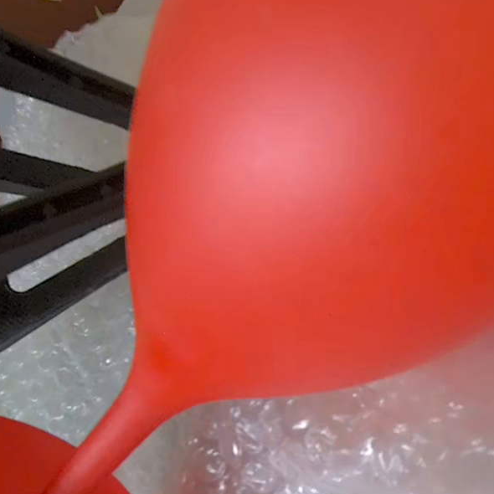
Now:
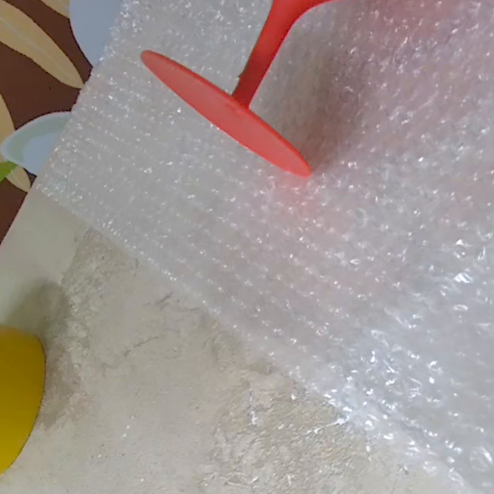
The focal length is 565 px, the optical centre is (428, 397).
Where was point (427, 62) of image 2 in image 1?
hidden
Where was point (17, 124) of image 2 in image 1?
out of view
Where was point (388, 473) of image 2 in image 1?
out of view
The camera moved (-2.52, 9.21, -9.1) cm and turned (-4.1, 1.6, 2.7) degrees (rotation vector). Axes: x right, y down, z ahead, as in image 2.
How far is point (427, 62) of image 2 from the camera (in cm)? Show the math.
Match in image 1: hidden, so can't triangulate
Depth ≈ 24.6 cm
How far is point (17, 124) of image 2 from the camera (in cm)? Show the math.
Match in image 1: out of view, so can't triangulate
Depth ≈ 44.6 cm
